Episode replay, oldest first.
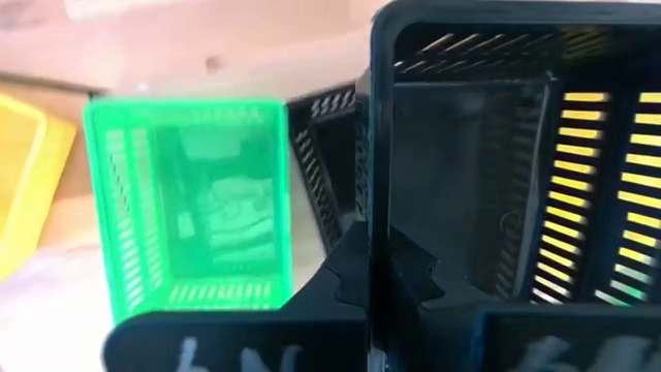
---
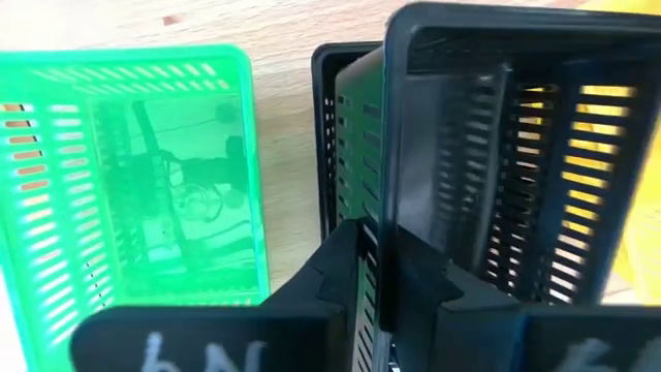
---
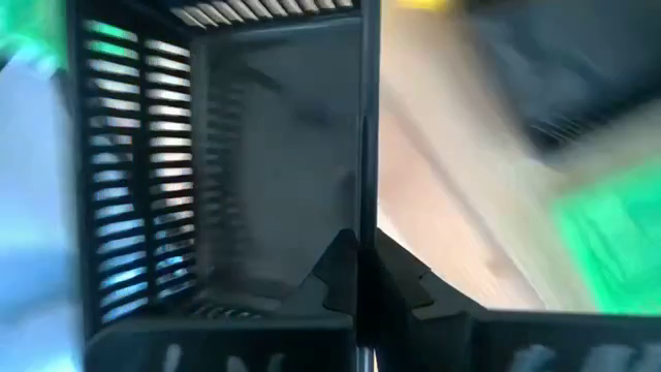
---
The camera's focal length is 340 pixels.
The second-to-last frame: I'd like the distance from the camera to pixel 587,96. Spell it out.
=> thirteen centimetres
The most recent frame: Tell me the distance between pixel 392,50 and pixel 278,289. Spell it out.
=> twenty-one centimetres
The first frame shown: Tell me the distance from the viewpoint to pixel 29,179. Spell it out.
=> twenty-four centimetres
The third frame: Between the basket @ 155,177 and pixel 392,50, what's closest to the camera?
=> the basket @ 155,177
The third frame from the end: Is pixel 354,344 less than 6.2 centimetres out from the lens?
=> yes
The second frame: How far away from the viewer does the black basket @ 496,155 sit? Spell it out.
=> sixteen centimetres
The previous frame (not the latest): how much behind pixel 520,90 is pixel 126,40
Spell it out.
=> six centimetres
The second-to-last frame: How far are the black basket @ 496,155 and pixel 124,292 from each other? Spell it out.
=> twenty-four centimetres
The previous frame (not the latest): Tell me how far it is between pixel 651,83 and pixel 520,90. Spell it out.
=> five centimetres
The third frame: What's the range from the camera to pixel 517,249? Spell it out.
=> twenty-seven centimetres
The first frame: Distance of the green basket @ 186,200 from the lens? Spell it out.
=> twenty-seven centimetres
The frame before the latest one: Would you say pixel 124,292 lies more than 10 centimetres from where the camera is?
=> yes
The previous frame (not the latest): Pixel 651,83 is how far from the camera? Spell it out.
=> eleven centimetres
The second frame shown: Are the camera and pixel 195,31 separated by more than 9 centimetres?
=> yes
